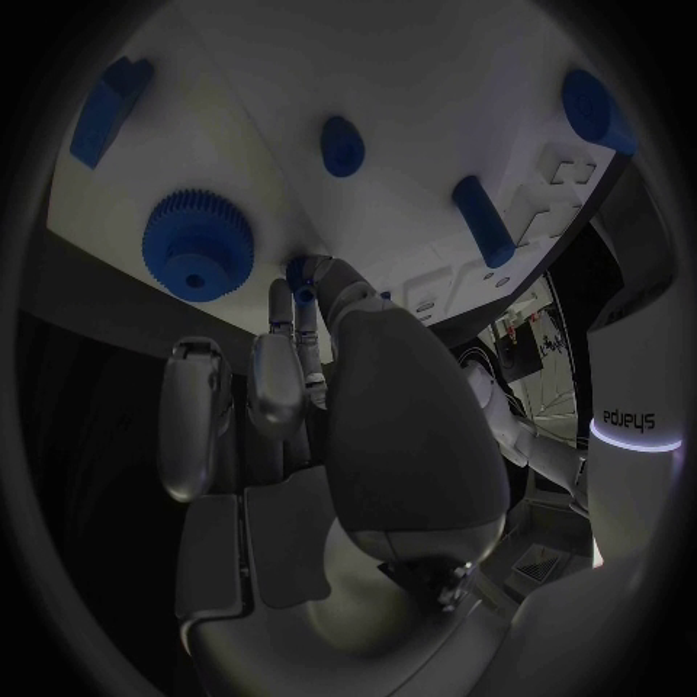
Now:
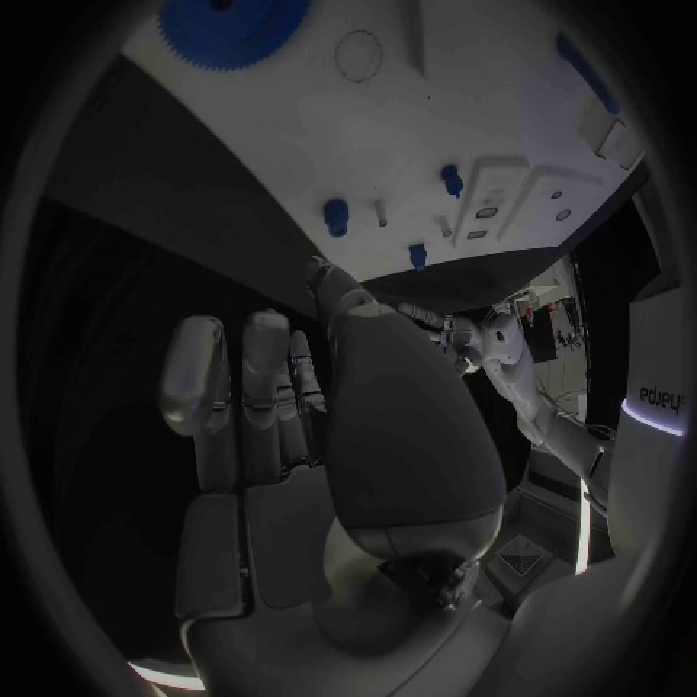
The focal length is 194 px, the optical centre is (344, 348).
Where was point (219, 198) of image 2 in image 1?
[215, 340]
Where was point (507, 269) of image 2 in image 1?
[466, 320]
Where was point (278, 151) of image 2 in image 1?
[252, 318]
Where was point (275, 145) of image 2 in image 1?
[250, 317]
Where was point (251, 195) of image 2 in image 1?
[238, 337]
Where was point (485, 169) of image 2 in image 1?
[412, 289]
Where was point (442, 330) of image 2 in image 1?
hidden
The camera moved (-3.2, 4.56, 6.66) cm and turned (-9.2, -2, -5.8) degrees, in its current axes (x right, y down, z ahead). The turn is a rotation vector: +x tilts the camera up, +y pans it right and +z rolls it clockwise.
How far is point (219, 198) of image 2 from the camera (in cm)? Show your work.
Match in image 1: (215, 340)
Lens distortion: too large to triangulate
Estimated depth ≈ 11.8 cm
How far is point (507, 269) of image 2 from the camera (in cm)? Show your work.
Match in image 1: (466, 320)
Lens distortion: too large to triangulate
Estimated depth ≈ 29.3 cm
